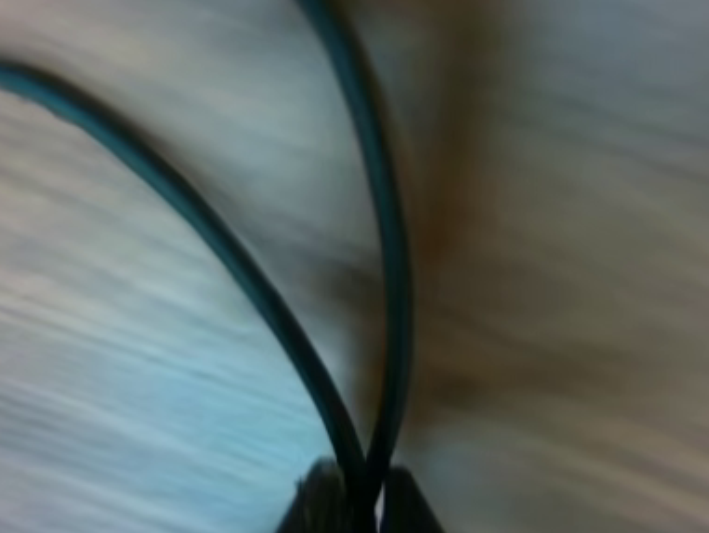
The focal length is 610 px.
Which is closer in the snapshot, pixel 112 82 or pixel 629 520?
pixel 112 82

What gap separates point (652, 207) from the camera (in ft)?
0.29

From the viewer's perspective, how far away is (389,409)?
0.10 metres

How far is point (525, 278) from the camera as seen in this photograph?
0.312 feet

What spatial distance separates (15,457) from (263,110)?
0.275 feet

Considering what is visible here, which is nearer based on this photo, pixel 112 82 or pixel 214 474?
pixel 112 82

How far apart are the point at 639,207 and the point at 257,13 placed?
62mm

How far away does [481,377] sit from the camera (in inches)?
4.03

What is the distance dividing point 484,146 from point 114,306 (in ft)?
0.22

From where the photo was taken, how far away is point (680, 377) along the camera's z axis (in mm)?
99

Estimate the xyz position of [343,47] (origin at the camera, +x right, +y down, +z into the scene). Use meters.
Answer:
(-0.001, -0.031, 0.085)

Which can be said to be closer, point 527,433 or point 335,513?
point 335,513

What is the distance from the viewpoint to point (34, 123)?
0.09m

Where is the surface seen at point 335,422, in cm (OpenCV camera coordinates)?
(-0.3, 2.7, 10.4)

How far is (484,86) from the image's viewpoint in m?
0.09

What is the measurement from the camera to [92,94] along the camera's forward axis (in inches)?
3.58

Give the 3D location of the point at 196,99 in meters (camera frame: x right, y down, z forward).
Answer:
(-0.023, -0.024, 0.090)

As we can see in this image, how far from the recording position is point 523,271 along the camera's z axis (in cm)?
9.5

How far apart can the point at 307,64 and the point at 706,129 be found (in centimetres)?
5.8

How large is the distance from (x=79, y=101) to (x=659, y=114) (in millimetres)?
85

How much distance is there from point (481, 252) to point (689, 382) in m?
0.04
